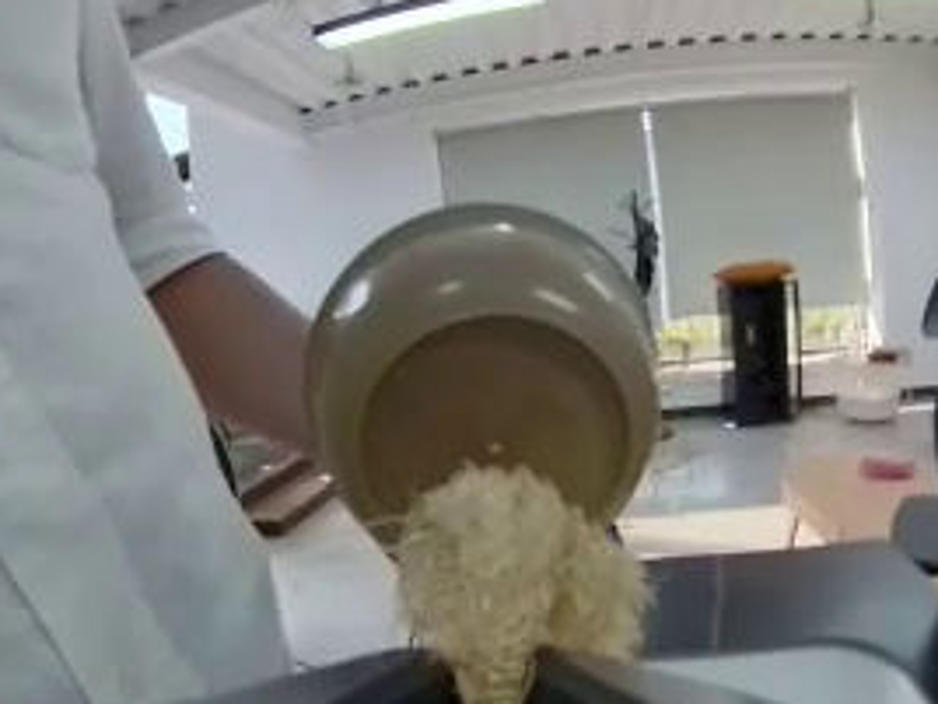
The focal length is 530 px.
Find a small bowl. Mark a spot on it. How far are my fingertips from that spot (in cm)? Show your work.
Where the fingertips would meet: pixel (468, 637), depth ≈ 10.7 cm
Small bowl: pixel (481, 330), depth ≈ 11.3 cm
Ahead = object depth - fingertip depth = 11.3 - 10.7 = 0.6 cm
Right of the fingertips ≈ 0.3 cm
Down from the fingertips ≈ -6.6 cm
Distance = √(ahead² + right² + down²) = √(0.6² + 0.3² + (-6.6)²) = 6.6 cm
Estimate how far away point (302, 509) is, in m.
3.035
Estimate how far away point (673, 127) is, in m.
3.595
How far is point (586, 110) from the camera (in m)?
3.668
